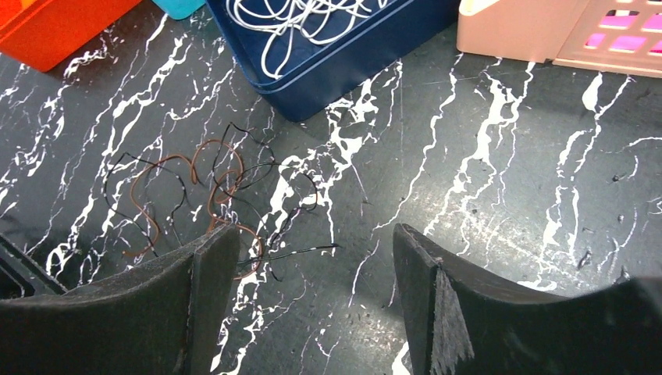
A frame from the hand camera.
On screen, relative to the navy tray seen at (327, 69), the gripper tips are lower.
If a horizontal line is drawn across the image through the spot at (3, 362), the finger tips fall above it.
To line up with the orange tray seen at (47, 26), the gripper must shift left.
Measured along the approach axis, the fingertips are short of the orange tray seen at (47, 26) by 12 inches.
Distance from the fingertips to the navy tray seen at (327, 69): 6 inches.
